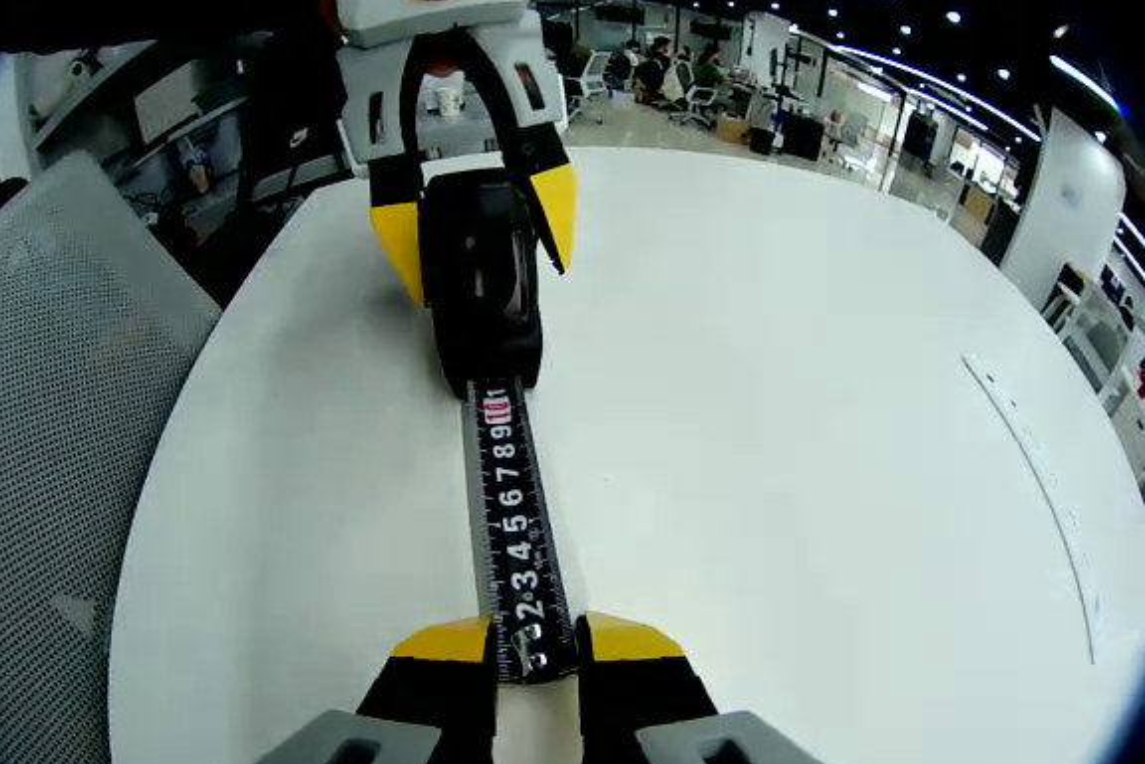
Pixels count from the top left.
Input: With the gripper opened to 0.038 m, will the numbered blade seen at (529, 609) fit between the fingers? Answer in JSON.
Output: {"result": true}
